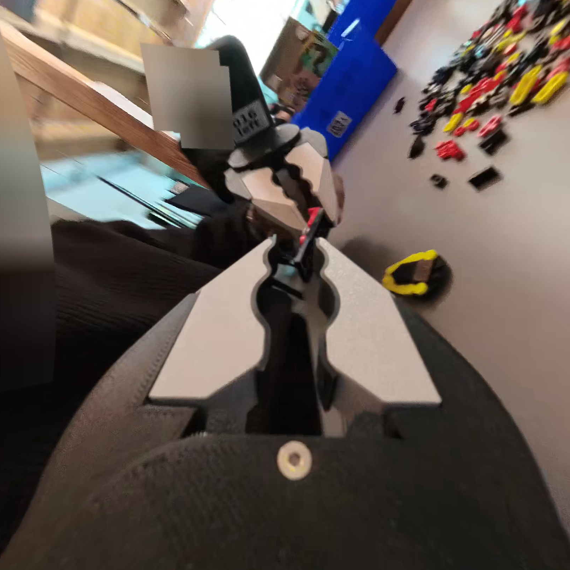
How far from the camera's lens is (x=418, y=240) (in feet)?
0.684

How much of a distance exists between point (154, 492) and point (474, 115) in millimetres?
301

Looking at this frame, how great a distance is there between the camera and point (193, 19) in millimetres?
4721

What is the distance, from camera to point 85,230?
1.136 ft

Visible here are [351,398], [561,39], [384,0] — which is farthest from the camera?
[384,0]

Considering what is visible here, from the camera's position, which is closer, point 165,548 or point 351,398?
point 165,548

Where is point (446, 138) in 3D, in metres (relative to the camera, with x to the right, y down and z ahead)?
(0.145, -0.132, 0.238)

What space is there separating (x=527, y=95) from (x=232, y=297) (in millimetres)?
233

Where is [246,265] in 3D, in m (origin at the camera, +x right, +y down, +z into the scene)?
(-0.014, -0.008, 0.110)

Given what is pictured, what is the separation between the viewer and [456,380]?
6.8cm

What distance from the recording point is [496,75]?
0.209 m

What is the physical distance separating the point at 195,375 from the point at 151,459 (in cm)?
2.0

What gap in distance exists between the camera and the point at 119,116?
1.724 metres

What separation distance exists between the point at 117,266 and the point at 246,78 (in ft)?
0.760

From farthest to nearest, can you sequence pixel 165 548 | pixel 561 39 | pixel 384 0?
pixel 384 0 → pixel 561 39 → pixel 165 548

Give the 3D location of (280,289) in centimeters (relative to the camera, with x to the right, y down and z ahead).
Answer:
(-0.4, 0.4, 38.1)

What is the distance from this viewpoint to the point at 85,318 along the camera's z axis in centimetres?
25.0

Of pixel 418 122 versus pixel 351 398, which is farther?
pixel 418 122

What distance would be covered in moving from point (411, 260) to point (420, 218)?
5.2 centimetres

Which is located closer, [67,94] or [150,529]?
[150,529]

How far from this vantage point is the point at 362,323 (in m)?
0.084

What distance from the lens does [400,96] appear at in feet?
1.267

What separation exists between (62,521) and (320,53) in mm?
717
